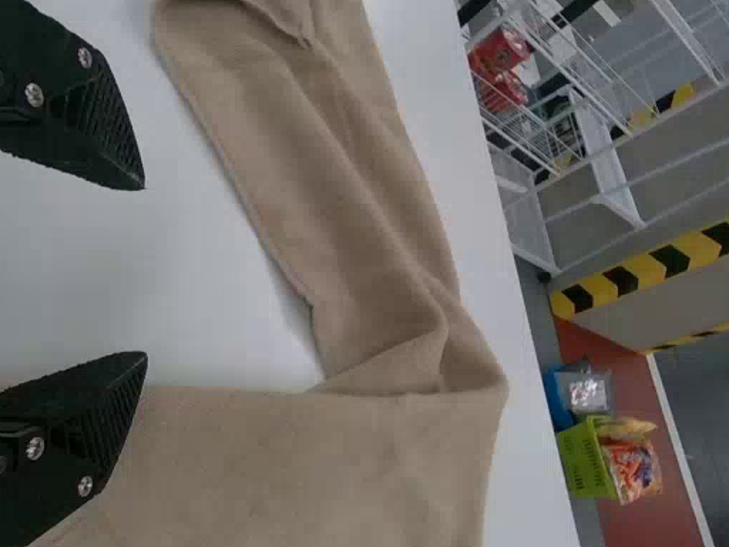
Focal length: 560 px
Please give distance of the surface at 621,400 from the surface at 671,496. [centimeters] 44 centimeters
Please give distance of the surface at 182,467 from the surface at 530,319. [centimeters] 210 centimeters
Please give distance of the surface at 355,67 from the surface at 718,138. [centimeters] 206 centimeters
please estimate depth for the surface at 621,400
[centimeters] 247 centimeters
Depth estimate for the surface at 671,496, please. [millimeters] 2416 millimeters
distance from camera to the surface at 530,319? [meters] 2.23 meters
